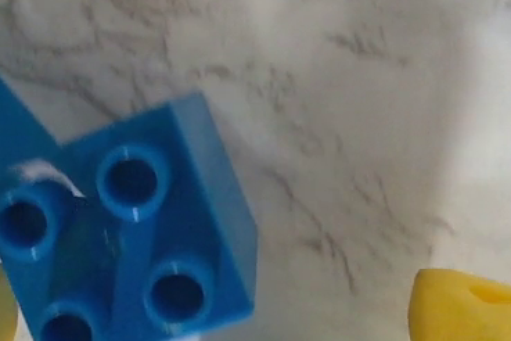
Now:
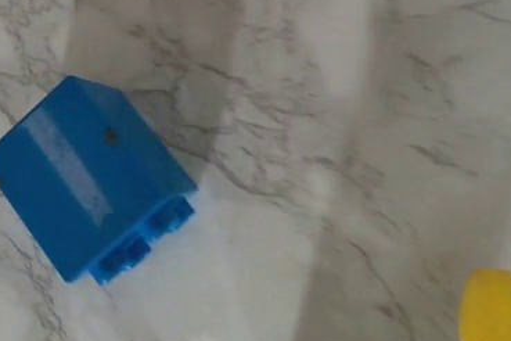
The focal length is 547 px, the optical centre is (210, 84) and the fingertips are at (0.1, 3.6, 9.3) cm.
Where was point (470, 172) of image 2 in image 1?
[400, 59]
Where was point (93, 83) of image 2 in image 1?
out of view
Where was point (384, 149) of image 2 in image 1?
[292, 44]
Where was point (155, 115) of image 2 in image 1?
out of view
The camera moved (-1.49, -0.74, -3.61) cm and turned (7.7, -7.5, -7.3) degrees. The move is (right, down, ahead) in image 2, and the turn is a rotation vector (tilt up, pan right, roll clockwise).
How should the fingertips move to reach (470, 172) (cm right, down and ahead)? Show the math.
In image 1: (400, 59)
Lens distortion: small
With the camera's turn undone = (400, 59) rotated by (-7.7, 7.5, 7.3) degrees = (483, 164)
Parallax in x = 483 - 470 = 13 px
Pixels from centre = 483 - 210 = 273 px
Depth = (focal length * move right - pixels from centre * move ahead) / parallax = (547 * (-1.49) - 273 * (-3.61)) / 13 = (-815.03 - (-985.53)) / 13 = 170.5 / 13 = 13.1 cm
Right of the camera = (x - centre x) * depth / focal length = (470 - 210) * 13.1 / 547 = 6.2 cm
Down from the camera = (y - centre y) * depth / focal length = (172 - 84) * 13.1 / 547 = 2.1 cm
Offset = (right, down, depth) - fingertips = (6.2, 2.1, 13.1) - (0.1, 3.6, 9.3) = (6.1, -1.5, 3.8) cm
Between the fingers? no
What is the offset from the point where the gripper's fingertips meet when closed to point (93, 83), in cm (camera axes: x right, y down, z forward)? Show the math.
In image 1: out of view, so can't triangulate
Depth by eye ~ 14.4 cm
Right of the camera = (x - centre x) * depth / focal length = (93 - 210) * 14.4 / 547 = -3.1 cm
Down from the camera = (y - centre y) * depth / focal length = (83 - 84) * 14.4 / 547 = 0.0 cm
Offset = (right, down, depth) - fingertips = (-3.1, 0.0, 14.4) - (0.1, 3.6, 9.3) = (-3.2, -3.6, 5.1) cm
Between the fingers? no
